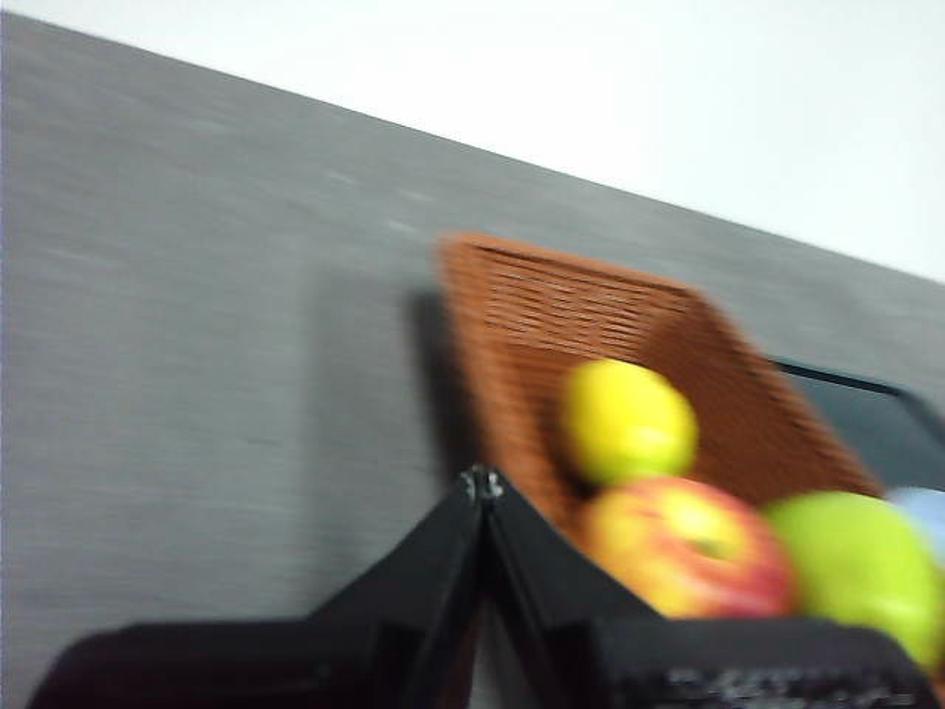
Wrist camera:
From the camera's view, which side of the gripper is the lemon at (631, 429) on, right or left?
right

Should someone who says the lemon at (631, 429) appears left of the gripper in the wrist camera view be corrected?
yes

